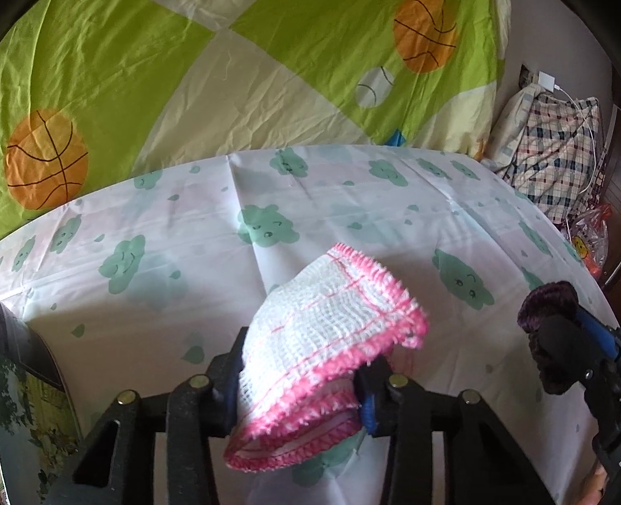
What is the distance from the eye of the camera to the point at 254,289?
0.15 m

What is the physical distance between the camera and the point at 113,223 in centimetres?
19.5

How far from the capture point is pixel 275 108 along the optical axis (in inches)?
11.12

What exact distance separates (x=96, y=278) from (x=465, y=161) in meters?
0.56

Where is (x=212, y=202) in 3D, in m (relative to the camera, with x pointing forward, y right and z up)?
(0.220, -0.091, 0.048)

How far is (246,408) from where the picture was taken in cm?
6.7

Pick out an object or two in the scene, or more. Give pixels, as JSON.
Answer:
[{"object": "scrunchie", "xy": [548, 306]}]

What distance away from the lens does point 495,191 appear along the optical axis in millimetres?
318

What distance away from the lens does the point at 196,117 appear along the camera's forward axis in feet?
0.81

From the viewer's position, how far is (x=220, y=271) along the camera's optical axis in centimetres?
16.3

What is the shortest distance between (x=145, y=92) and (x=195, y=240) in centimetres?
18.7

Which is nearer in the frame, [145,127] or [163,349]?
[163,349]

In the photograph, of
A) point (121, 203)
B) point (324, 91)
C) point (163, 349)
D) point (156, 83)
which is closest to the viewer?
point (163, 349)

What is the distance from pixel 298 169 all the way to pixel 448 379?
0.25 meters

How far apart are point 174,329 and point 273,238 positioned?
0.316ft

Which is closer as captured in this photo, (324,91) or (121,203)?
(121,203)

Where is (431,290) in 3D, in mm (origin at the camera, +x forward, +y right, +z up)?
(164, 87, -26)

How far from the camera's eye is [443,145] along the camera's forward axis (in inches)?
16.09
